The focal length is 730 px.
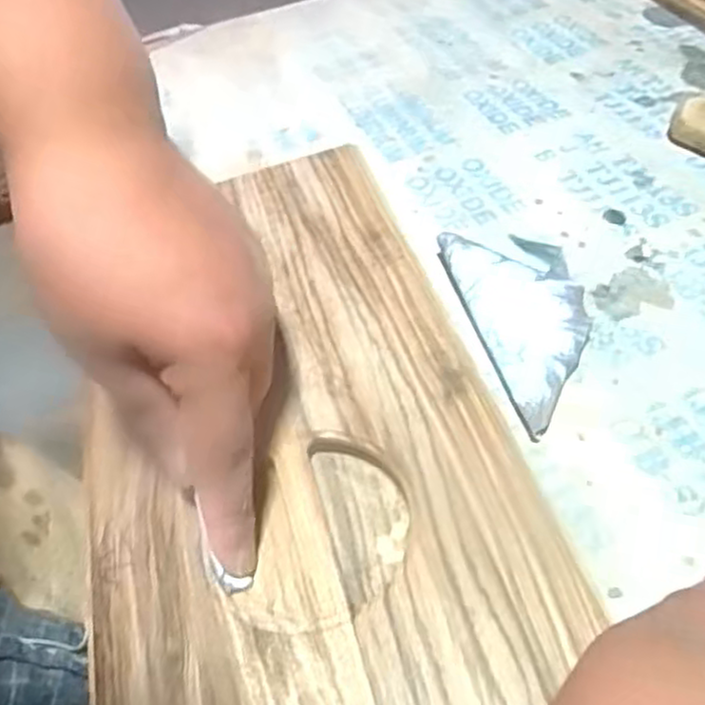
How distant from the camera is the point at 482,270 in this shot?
33.0cm

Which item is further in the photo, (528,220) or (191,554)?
(528,220)

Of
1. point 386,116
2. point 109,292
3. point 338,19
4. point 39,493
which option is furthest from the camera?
point 338,19

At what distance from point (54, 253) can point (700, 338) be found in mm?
259

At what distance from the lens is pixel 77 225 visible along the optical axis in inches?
8.00

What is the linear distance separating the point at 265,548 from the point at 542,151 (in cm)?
28.1

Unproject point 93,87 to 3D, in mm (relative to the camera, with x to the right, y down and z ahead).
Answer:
(-75, -76, 210)

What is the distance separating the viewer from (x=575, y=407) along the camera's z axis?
11.53 inches

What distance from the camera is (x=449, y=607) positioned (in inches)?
8.77

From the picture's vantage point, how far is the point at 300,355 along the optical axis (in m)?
0.302

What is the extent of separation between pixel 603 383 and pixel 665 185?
145 millimetres

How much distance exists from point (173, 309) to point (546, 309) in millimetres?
167

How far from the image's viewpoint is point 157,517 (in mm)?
260

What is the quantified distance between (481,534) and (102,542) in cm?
13.2

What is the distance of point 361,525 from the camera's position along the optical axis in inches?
10.23

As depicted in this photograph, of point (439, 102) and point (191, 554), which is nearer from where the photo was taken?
point (191, 554)

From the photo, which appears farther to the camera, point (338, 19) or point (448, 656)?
point (338, 19)

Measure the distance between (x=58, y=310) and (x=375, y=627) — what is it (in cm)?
13.5

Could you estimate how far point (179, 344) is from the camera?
0.692 ft

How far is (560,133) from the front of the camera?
42.9cm

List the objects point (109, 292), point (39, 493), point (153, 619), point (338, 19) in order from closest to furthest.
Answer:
point (109, 292)
point (153, 619)
point (39, 493)
point (338, 19)

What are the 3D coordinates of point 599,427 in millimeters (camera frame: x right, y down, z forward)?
(97, 29, 287)

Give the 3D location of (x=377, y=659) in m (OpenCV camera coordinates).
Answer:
(0.007, 0.091, 0.216)
